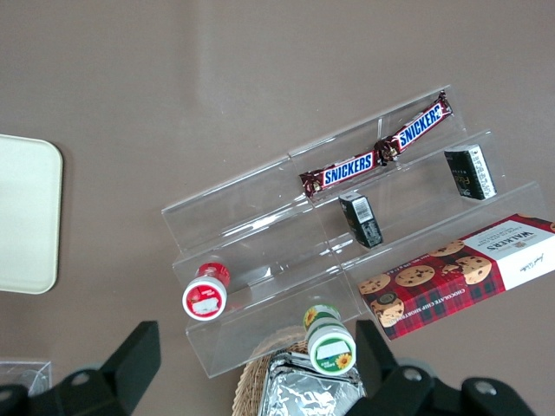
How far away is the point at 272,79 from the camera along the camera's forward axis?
555 mm

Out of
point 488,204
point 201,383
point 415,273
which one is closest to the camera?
point 415,273

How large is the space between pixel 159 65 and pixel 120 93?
77mm

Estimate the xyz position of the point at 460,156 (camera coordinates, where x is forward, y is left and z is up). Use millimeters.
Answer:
(469, -242, 67)

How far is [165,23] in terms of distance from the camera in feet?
1.758

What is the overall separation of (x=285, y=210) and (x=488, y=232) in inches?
11.53

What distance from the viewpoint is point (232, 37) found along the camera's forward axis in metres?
0.543

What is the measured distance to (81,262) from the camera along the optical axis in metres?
0.574

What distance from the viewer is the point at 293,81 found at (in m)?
0.558

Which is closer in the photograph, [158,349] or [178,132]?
[158,349]

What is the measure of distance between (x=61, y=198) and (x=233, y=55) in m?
0.361

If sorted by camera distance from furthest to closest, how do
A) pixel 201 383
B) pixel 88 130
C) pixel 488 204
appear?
pixel 201 383 > pixel 88 130 > pixel 488 204

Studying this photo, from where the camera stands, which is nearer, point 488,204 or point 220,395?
point 488,204

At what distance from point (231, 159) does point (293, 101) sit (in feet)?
0.454

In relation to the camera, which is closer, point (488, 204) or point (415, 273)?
point (415, 273)

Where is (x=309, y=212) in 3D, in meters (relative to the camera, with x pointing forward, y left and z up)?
(0.584, -0.044, -0.012)

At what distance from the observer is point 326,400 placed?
539 millimetres

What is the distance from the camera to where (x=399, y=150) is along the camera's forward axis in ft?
1.675

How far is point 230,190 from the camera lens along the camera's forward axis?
22.39 inches

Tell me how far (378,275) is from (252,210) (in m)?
0.229

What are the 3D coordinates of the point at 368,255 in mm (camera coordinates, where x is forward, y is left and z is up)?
(458, -113, -66)

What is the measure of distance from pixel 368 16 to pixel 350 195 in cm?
29.4

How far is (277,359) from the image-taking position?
0.525 meters
